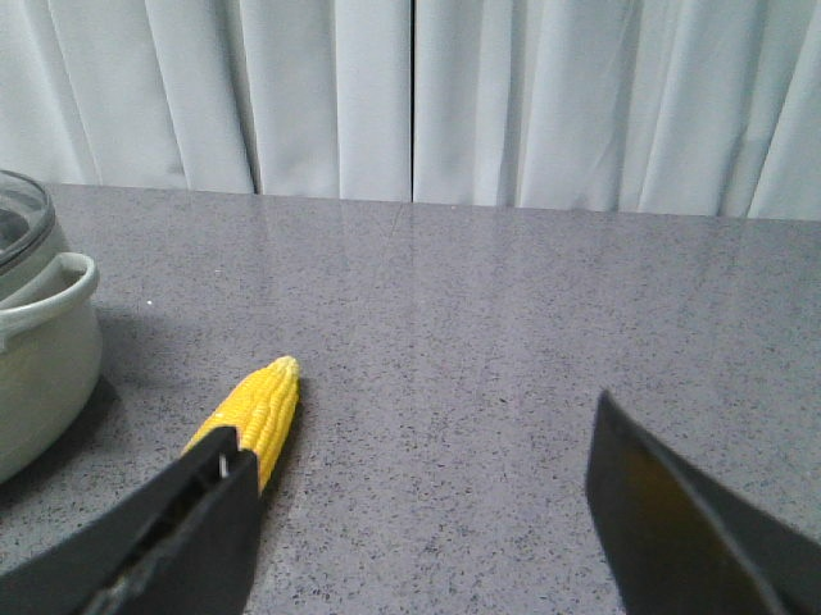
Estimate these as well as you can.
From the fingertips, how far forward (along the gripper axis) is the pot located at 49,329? Around 9.3 inches forward.
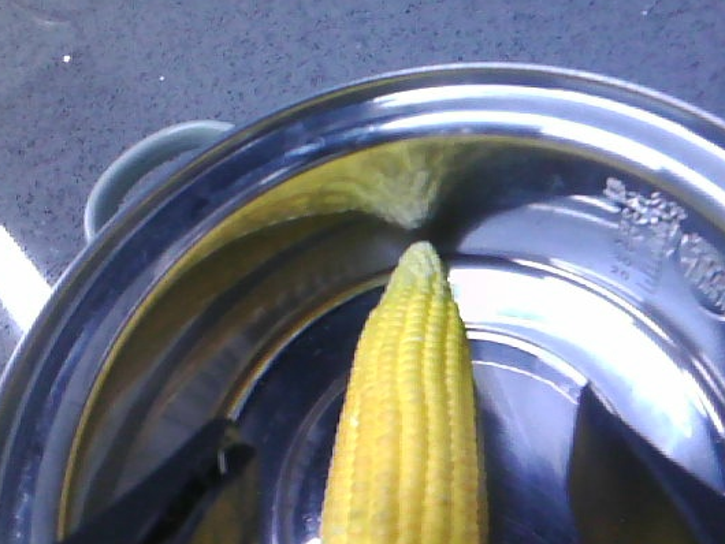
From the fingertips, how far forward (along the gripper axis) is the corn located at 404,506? Around 2.1 inches forward.
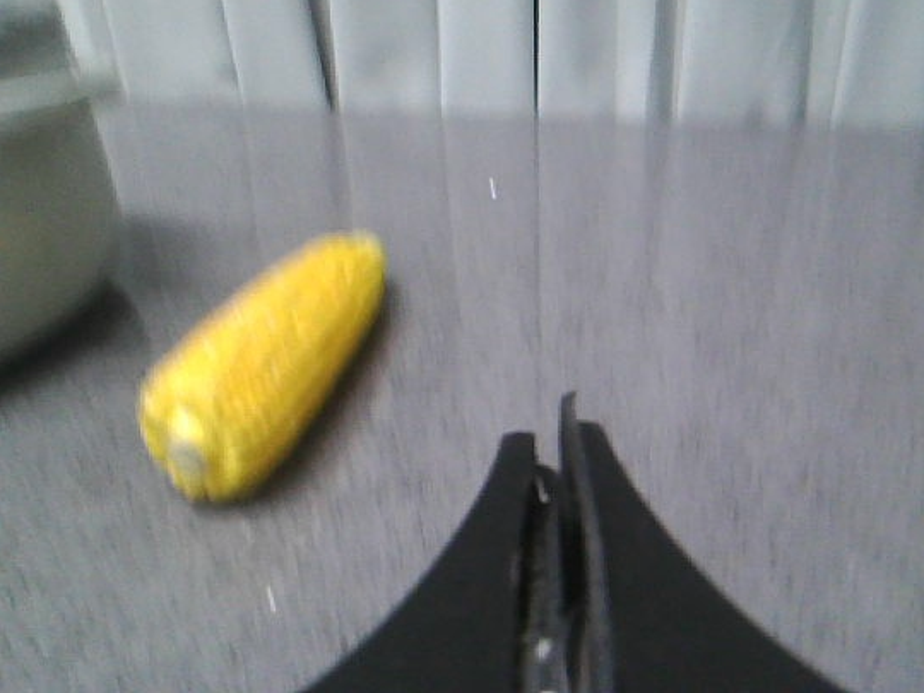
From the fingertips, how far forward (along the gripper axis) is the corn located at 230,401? Around 6.2 inches forward.
